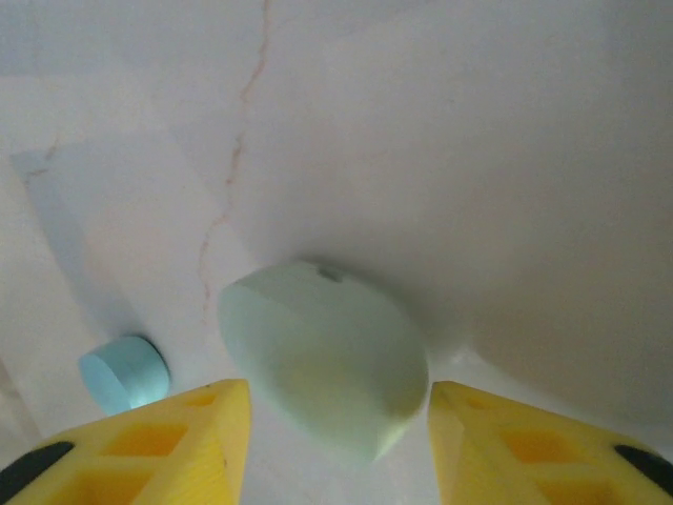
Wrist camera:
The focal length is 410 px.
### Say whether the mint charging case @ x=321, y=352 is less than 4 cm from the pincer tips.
yes

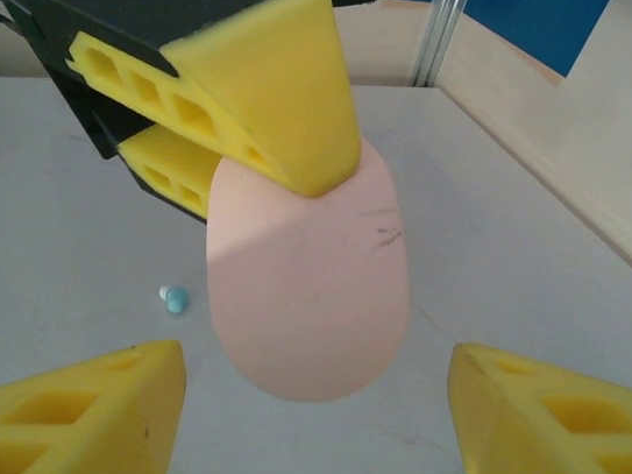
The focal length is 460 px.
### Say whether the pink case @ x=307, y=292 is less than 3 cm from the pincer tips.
yes

